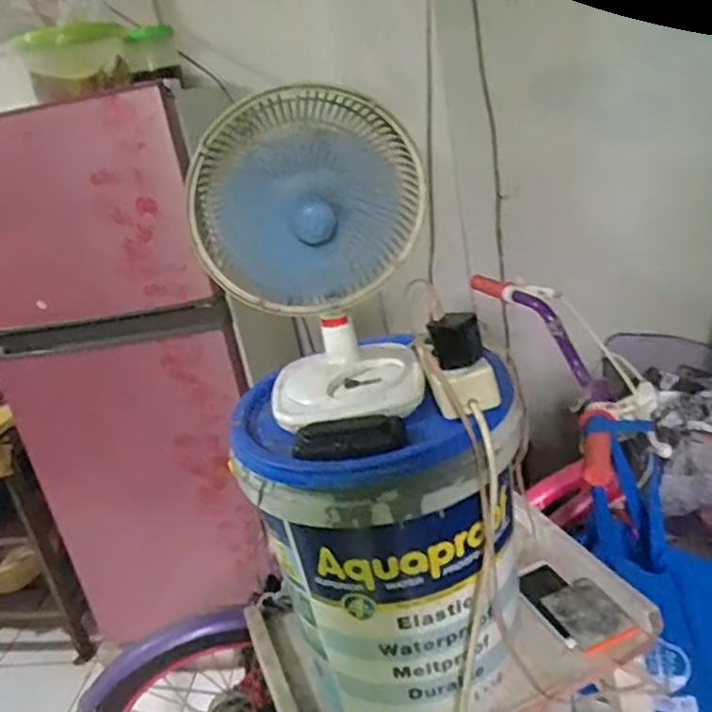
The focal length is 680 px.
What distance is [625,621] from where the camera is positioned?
2.803ft

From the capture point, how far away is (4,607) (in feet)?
6.435

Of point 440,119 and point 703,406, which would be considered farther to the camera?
point 440,119

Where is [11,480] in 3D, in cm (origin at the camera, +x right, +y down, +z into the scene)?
(-86.5, 31.4, 170.7)

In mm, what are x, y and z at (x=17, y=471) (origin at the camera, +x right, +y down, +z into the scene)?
(-848, 289, 1702)

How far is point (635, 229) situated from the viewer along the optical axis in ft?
6.281

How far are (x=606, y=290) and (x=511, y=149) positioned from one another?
49.4cm

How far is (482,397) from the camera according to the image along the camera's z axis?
25.34 inches

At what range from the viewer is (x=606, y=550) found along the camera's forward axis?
0.942m

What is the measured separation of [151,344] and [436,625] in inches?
45.98

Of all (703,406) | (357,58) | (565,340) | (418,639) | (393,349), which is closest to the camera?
(418,639)

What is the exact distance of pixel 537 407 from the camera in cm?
193.0

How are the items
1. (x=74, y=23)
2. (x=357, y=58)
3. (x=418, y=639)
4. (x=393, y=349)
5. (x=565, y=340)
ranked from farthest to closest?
(x=357, y=58)
(x=74, y=23)
(x=565, y=340)
(x=393, y=349)
(x=418, y=639)

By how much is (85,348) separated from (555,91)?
1.372 m

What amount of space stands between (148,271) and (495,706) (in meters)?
1.053

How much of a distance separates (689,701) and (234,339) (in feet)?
3.276

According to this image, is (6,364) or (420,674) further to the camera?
(6,364)

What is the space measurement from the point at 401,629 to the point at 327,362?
0.297m

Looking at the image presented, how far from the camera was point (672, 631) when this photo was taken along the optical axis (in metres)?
0.933

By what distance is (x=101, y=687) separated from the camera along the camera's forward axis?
1087 mm

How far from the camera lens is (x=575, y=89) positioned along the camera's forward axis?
180.1cm

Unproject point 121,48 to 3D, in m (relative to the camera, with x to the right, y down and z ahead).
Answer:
(-0.528, -0.693, 1.531)

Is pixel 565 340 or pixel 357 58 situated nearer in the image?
pixel 565 340
